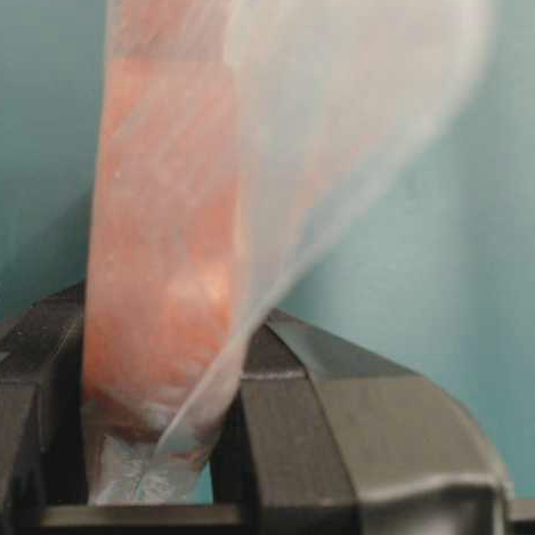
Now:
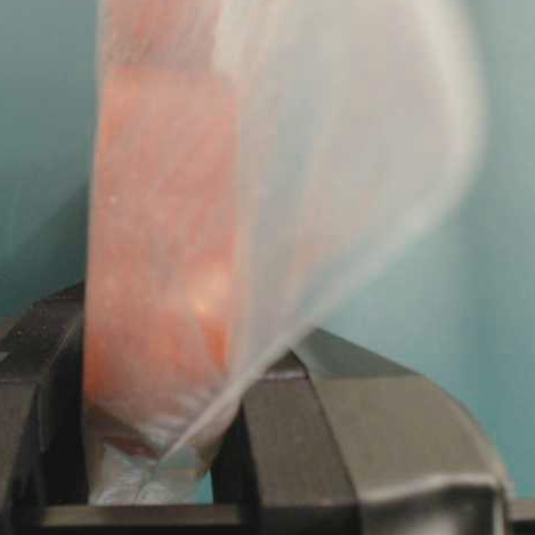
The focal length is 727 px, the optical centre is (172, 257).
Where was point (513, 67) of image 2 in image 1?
[515, 83]
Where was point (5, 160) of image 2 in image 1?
[7, 166]
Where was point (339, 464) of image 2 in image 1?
on the gripper
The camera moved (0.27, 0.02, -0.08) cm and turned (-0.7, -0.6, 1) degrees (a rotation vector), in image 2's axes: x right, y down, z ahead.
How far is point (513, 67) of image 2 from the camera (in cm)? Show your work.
In image 1: (515, 83)
Lens distortion: small
Without the rotation = (515, 83) rotated by (0.7, 0.6, -1) degrees = (522, 67)
Disparity in x = 522 - 513 = 9 px, too small to triangulate
Depth by eye: about 23.9 cm
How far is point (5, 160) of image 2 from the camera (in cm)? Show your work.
In image 1: (7, 166)
Lens distortion: small
Without the rotation = (7, 166) rotated by (0.7, 0.6, -1) degrees = (13, 160)
Disparity in x = 13 - 5 = 8 px, too small to triangulate
Depth by eye: about 20.2 cm
